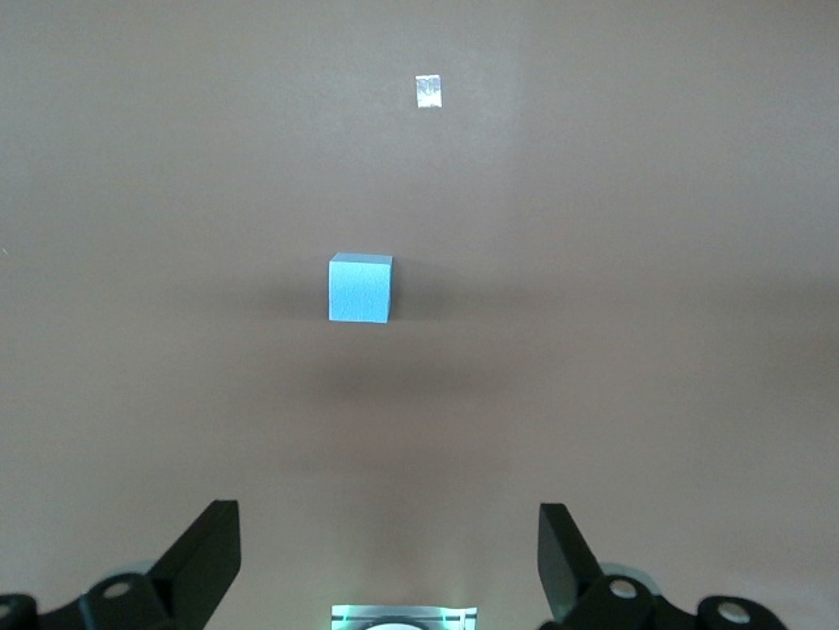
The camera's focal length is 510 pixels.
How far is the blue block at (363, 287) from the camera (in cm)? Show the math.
Real size ≈ 6.0 cm
Edge pixels: (330, 286), (390, 289)
Size in pixels = √((390 − 330)² + (289 − 286)²) = 60 px
Distance from the camera = focal length × real size ÷ size in pixels = 510 × 6.0 ÷ 60 = 51.0 cm
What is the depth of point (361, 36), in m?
0.488
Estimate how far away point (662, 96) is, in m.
0.513
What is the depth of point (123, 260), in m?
0.546
